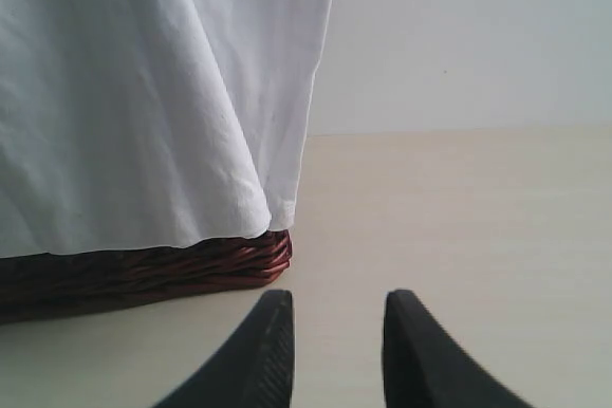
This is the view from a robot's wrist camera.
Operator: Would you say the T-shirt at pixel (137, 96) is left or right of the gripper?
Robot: Left
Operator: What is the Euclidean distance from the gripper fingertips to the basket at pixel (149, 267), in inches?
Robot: 12.9in
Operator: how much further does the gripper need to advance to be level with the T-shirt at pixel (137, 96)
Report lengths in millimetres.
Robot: 177mm
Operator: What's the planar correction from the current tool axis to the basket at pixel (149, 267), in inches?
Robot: Left by 5.6in, down by 5.3in
